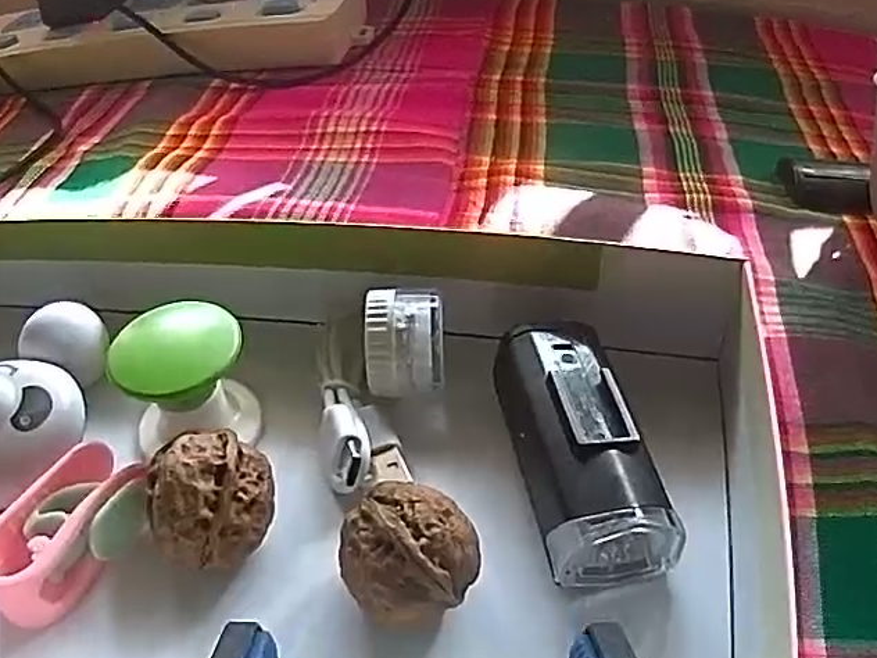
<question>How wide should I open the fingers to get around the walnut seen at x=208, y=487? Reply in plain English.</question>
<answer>0.027 metres</answer>
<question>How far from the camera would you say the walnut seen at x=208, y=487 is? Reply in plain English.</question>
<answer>That's 0.175 metres.</answer>
